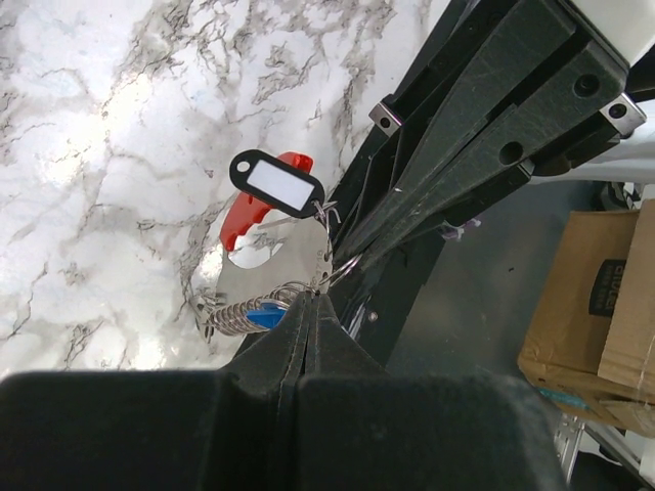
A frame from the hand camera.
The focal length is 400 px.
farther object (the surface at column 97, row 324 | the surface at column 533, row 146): surface at column 97, row 324
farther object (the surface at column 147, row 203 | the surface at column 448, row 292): surface at column 448, row 292
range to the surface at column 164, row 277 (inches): 13
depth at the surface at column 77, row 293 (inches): 11
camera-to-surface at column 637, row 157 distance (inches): 12
